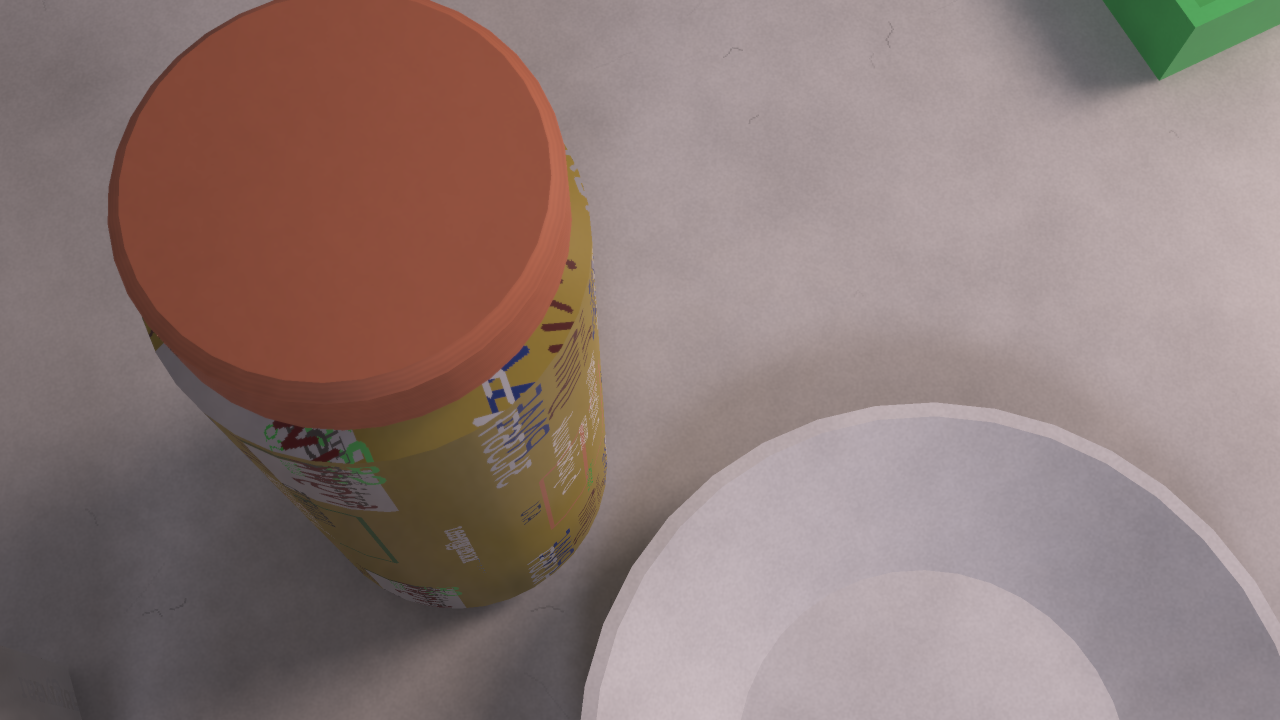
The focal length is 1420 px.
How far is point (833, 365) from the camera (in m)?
0.319
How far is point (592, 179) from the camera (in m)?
0.333
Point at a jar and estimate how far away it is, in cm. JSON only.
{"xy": [377, 285], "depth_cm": 17.0}
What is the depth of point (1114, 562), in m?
0.291
